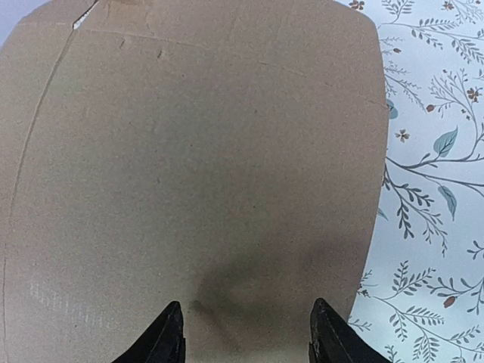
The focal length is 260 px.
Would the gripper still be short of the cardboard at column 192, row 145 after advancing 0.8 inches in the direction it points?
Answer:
yes
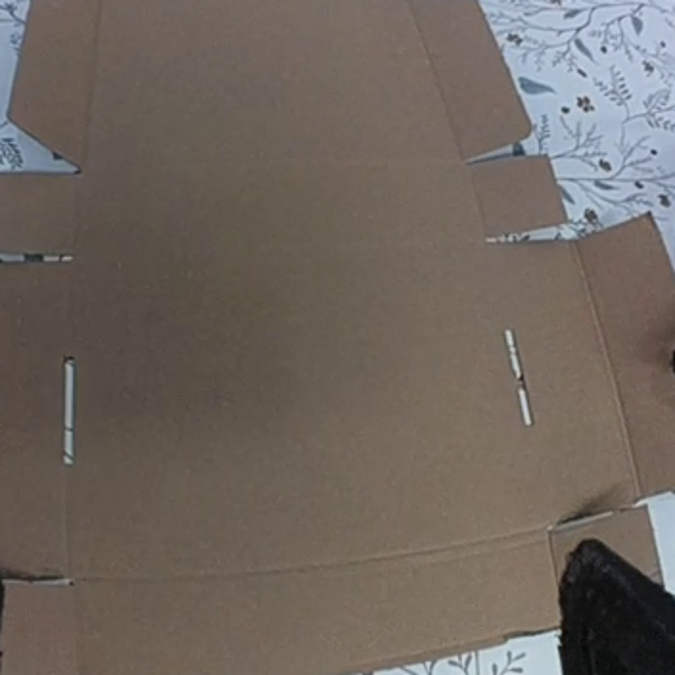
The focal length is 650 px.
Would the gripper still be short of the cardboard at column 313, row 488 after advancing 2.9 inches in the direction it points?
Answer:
yes
